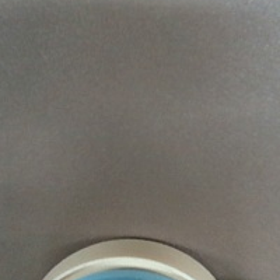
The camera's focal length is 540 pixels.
camera depth of pixel x=226, y=239 (centimeters): 15
viewer distance to pixel x=10, y=10 (centimeters): 15
depth of pixel x=233, y=256 (centimeters): 16
